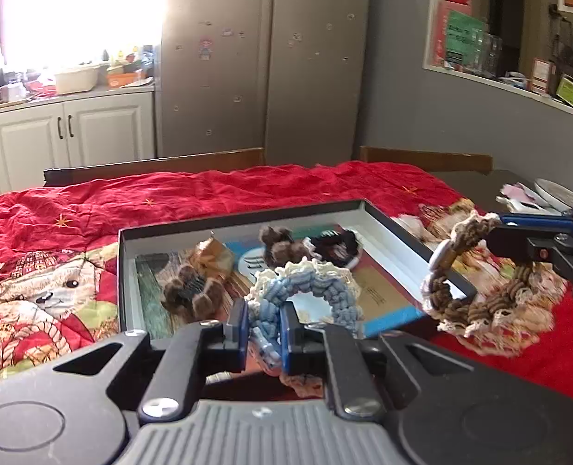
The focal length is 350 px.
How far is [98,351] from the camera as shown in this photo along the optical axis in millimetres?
80

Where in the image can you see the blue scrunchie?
[308, 290]

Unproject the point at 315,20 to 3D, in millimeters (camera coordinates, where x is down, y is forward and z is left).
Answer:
(-898, 1265, -138)

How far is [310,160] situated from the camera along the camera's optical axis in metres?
1.575

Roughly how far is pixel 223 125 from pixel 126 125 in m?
0.547

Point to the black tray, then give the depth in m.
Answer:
[399, 232], 0.409 m

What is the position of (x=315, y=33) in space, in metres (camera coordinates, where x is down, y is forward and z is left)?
(-0.846, 1.293, -0.134)

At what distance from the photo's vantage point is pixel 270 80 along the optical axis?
1.328 meters

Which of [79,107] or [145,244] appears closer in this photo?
[145,244]

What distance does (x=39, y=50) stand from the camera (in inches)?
56.14

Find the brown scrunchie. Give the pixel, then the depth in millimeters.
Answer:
(475, 292), 300 millimeters

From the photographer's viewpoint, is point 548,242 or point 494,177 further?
point 494,177

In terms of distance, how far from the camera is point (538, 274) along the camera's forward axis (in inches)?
6.21

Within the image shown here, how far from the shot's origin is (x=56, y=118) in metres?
1.328

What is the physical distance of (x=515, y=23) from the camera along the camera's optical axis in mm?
1640

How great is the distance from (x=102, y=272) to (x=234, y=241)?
158 mm

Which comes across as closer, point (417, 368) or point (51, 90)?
point (417, 368)

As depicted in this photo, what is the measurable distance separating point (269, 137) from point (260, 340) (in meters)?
1.391

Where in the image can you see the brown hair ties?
[192, 292]

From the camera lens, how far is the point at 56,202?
42.7 cm

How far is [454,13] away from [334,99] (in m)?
0.682
